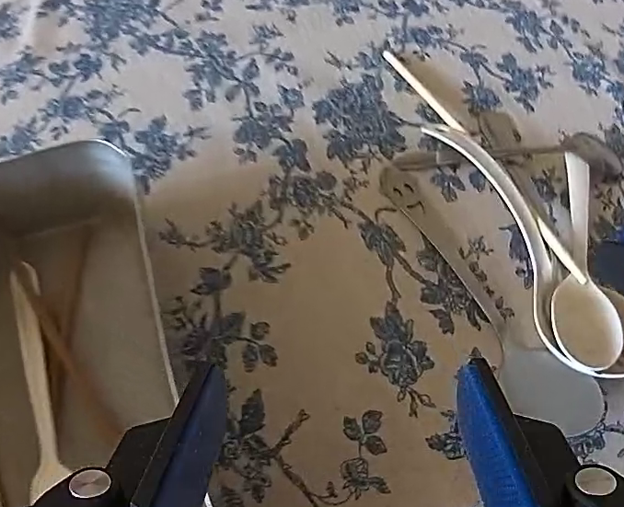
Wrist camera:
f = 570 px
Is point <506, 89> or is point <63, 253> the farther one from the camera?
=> Between point <506, 89> and point <63, 253>, the more distant from the lens is point <506, 89>.
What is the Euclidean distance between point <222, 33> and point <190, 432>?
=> The segment joining point <222, 33> and point <190, 432> has a length of 30.9 cm.
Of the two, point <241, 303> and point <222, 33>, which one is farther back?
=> Between point <241, 303> and point <222, 33>, the one lying at greater depth is point <222, 33>.
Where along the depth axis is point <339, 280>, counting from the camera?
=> The image puts point <339, 280> at a depth of 25.6 cm.
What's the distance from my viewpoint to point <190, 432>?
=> Point <190, 432> is at a depth of 9.7 cm.
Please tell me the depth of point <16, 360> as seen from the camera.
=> Point <16, 360> appears at a camera distance of 22.8 cm.
